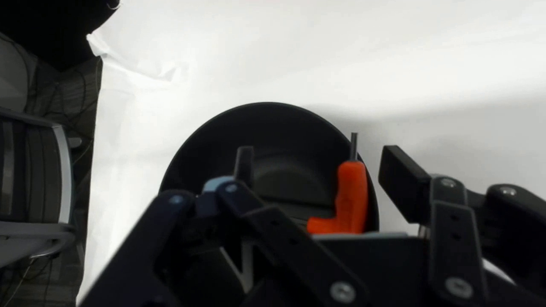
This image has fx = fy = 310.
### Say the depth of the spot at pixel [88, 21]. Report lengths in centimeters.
~159.3 cm

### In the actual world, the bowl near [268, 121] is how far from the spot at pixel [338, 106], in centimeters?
~8.3 cm

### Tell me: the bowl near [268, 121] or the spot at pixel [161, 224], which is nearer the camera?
the spot at pixel [161, 224]

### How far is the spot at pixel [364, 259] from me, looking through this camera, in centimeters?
~8.7 cm

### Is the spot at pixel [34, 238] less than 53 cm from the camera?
nope

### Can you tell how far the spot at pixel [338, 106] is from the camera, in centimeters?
~32.4 cm

